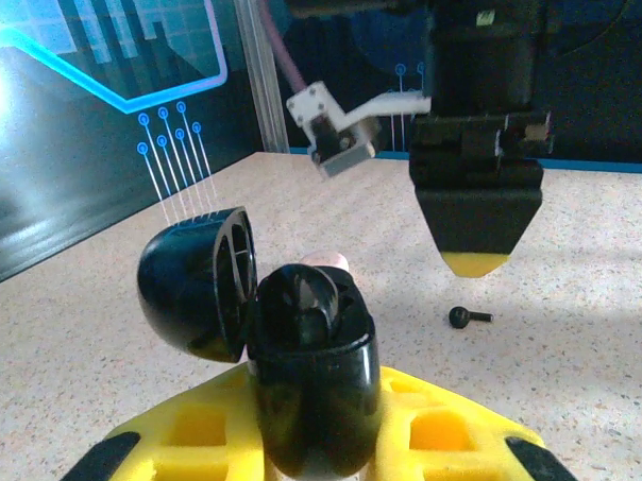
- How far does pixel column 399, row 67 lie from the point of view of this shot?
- About 65.6 centimetres
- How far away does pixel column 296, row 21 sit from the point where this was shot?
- About 71.3 centimetres
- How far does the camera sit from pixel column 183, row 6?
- About 64.4 centimetres
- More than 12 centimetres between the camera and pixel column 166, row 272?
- Nope
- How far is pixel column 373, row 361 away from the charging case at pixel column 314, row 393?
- About 1.1 centimetres
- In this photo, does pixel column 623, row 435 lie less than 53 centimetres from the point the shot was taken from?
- Yep
